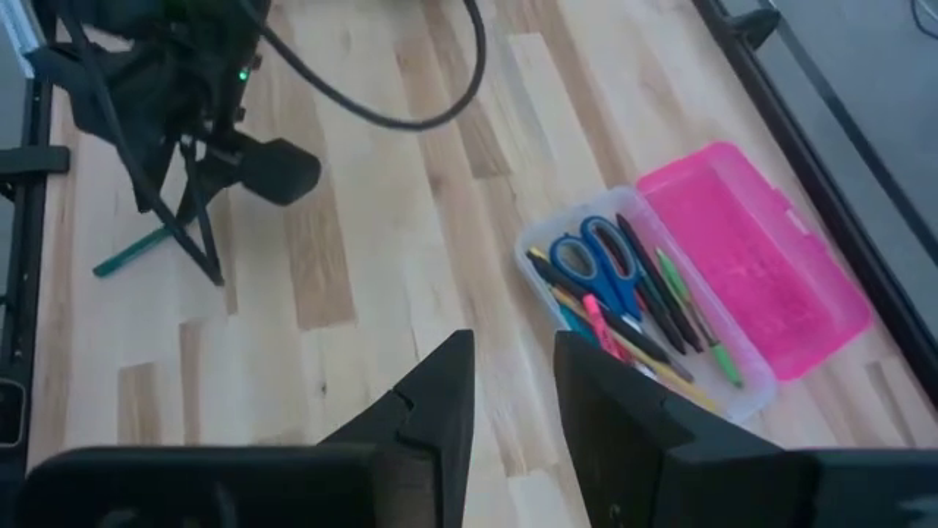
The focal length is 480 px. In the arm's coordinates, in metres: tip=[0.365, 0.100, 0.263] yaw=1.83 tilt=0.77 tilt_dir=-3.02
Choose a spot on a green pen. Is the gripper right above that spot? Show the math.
Green pen: pixel (676, 283)
Going straight down, the gripper lands at: (435, 433)
Gap right in the image: about 0.208 m
Gap up in the image: about 0.124 m
Image right, in the arm's axes = (cos(yaw), sin(yaw)) = (cos(1.83), sin(1.83)) = (-0.256, 0.967)
Image up, in the arm's axes = (-sin(yaw), cos(yaw)) = (-0.967, -0.256)
Move = gap right * image right + gap up * image up = 0.208 * (-0.256, 0.967) + 0.124 * (-0.967, -0.256) = (-0.173, 0.169) m
New position = tip + move = (0.365, 0.100) + (-0.173, 0.169) = (0.192, 0.269) m
Distance to move = sqrt((-0.173)^2 + 0.169^2) = 0.242 m
Lined up (within 0.02 m)? 0.242 >= 0.02, so no
